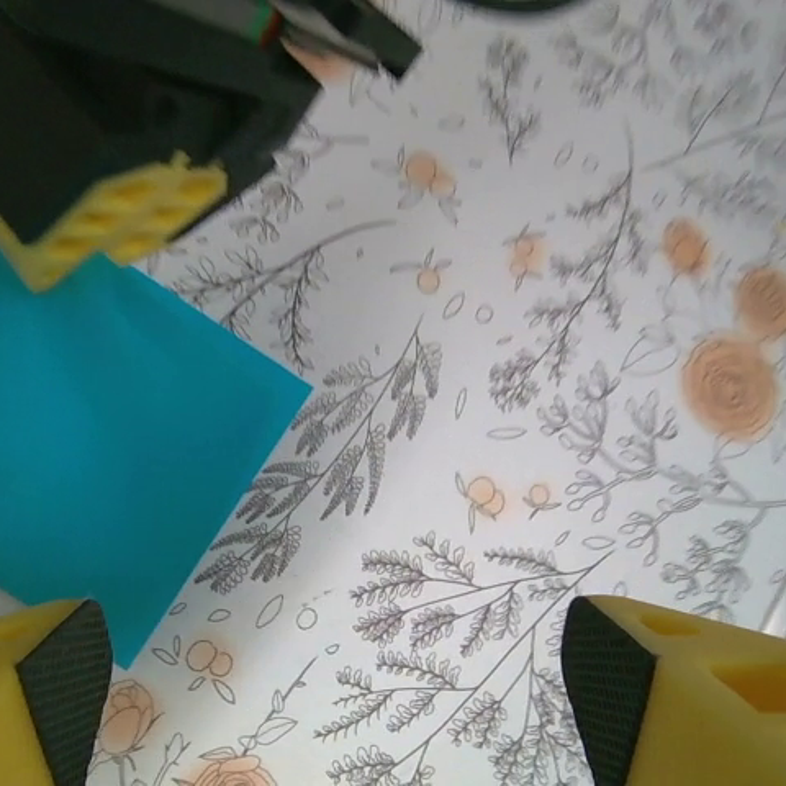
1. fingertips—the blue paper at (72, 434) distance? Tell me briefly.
Roughly 121mm.
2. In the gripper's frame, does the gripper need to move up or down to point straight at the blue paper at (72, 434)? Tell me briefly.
It's down in the gripper's frame.
